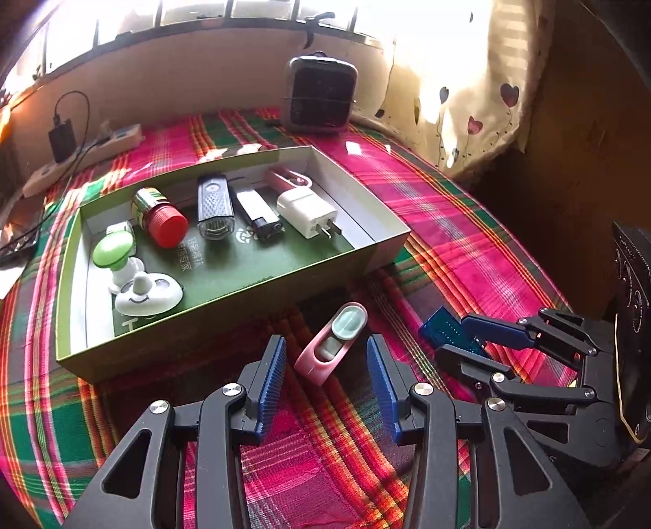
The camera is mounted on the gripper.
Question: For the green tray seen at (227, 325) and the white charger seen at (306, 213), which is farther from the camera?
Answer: white charger

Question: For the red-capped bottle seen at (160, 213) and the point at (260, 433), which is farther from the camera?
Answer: red-capped bottle seen at (160, 213)

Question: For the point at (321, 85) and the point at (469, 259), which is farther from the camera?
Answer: point at (321, 85)

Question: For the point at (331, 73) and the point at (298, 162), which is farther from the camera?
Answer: point at (331, 73)

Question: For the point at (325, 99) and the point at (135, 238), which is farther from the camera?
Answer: point at (325, 99)

